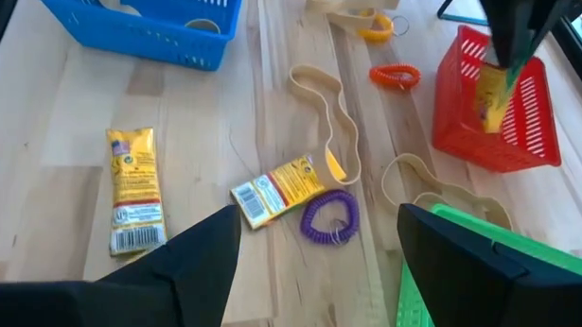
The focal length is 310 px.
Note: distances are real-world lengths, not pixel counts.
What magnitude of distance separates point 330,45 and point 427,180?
0.190 metres

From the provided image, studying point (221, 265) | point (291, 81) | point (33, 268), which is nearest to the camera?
point (221, 265)

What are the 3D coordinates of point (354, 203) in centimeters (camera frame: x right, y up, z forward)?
(5.7, -3.6, 27.4)

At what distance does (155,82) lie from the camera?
0.287 m

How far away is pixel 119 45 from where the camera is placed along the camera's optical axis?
0.911 ft

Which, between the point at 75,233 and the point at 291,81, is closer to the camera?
the point at 75,233

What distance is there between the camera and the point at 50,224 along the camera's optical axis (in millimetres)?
217

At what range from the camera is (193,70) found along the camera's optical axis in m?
0.302

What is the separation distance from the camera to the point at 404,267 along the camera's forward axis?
257 millimetres

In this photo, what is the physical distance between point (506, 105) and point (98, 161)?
0.357 metres

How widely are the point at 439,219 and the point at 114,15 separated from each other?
0.884 ft

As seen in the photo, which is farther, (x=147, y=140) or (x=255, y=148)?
(x=255, y=148)

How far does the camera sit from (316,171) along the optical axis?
0.263m

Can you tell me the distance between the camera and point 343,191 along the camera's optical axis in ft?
0.903

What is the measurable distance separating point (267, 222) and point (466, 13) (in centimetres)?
46.0

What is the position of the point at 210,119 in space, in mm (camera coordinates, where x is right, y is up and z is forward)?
(-74, 41, 283)

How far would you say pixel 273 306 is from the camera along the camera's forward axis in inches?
8.94

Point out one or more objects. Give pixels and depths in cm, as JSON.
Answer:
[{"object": "blue basket", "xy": [139, 26], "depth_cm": 24.9}]
